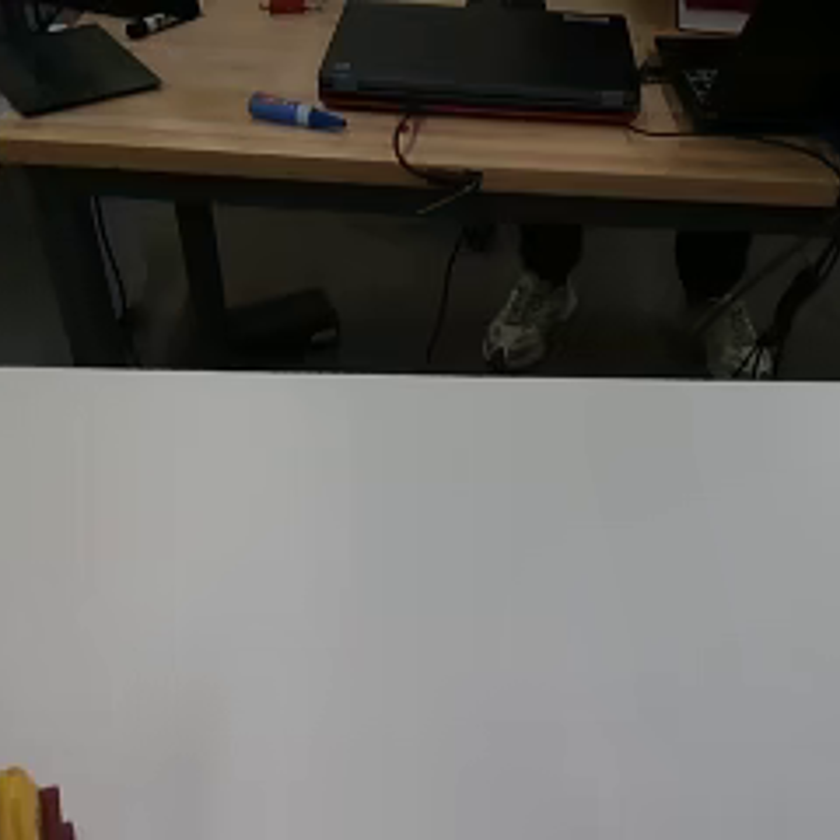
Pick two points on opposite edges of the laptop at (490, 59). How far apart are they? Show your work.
Physical size ≈ 35.4 cm
Opposite edges: (331, 51), (635, 68)
Size in the image = √((635 - 331)² + (68 - 51)²) = 304 px
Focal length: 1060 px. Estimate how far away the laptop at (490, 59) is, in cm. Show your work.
Depth = focal length × physical size / size in the image = 1060 × 35.4 / 304 = 123.4 cm
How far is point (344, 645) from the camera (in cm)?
53.9
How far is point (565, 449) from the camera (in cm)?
64.4
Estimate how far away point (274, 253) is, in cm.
232.1
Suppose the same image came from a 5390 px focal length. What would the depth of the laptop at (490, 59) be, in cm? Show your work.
Depth = focal length × physical size / size in the image = 5390 × 35.4 / 304 = 627.7 cm
